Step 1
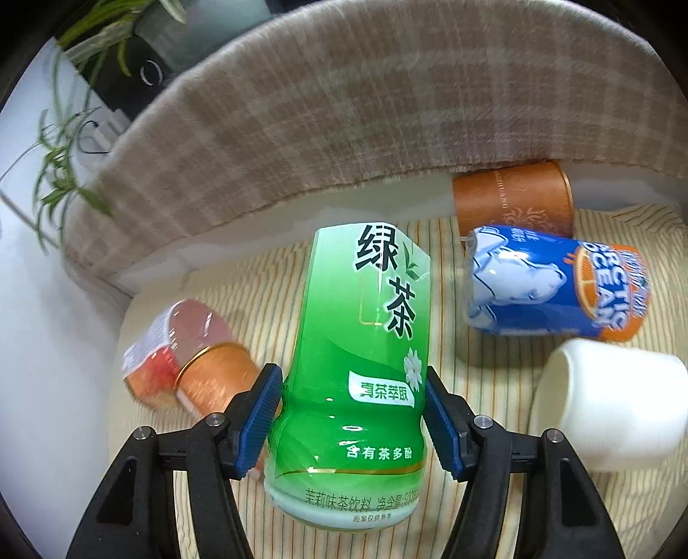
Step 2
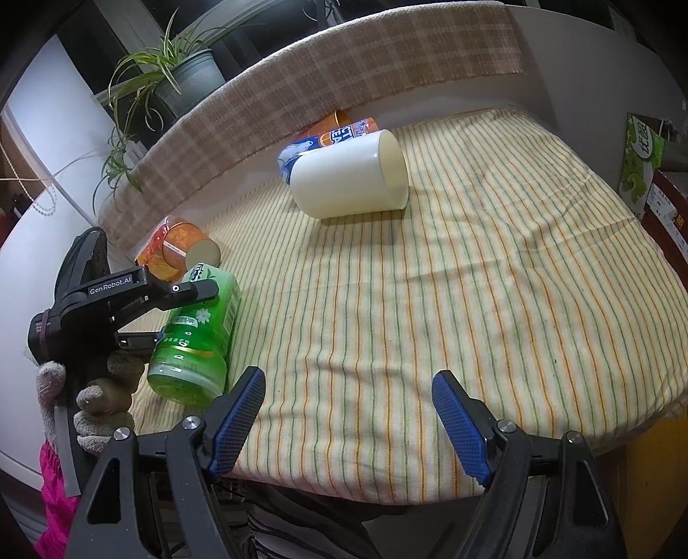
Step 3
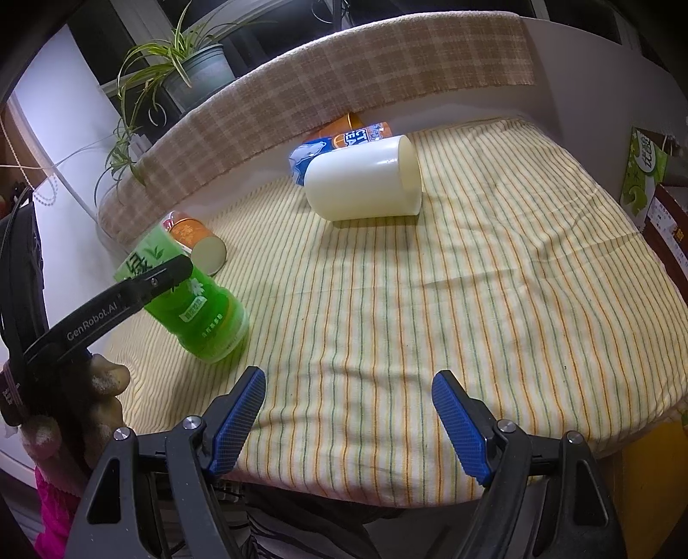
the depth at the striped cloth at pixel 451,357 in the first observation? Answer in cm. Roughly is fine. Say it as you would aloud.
Seventeen centimetres.
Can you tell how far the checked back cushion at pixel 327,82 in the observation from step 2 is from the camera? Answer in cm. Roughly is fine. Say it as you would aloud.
Twenty-seven centimetres.
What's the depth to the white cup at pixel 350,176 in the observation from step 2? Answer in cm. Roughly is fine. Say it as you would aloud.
Twenty centimetres.
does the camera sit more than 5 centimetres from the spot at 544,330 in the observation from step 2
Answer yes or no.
Yes.
